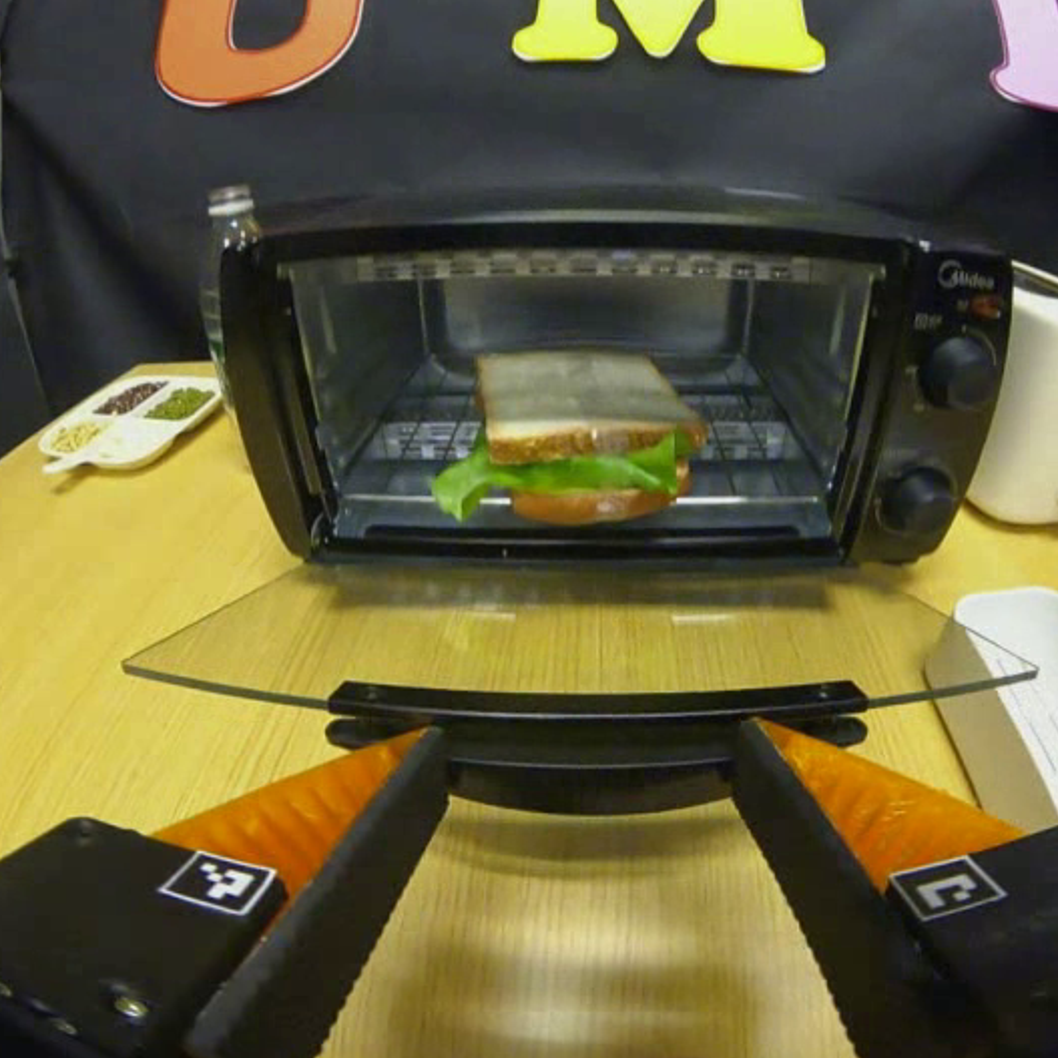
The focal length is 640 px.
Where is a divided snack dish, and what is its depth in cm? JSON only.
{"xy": [107, 432], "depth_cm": 39.6}
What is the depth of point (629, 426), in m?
0.261
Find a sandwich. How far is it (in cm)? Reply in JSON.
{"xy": [589, 432], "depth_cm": 25.5}
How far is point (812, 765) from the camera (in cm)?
11.7
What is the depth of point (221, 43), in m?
0.461
